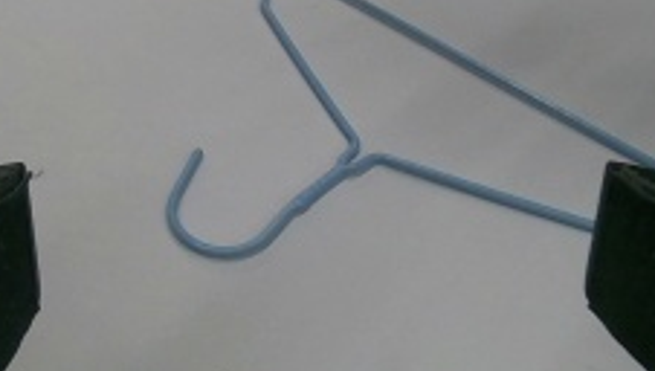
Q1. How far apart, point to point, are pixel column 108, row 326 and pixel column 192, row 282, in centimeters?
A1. 3.6 cm.

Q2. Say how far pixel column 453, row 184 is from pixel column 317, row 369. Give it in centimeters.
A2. 11.4 cm.

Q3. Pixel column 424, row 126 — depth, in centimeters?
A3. 32.6 cm.

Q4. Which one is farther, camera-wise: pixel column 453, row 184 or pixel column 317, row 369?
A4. Pixel column 453, row 184.

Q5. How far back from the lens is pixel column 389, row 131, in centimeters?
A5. 32.1 cm.

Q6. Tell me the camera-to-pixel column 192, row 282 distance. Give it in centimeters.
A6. 24.6 cm.

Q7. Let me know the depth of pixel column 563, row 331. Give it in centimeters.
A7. 25.8 cm.

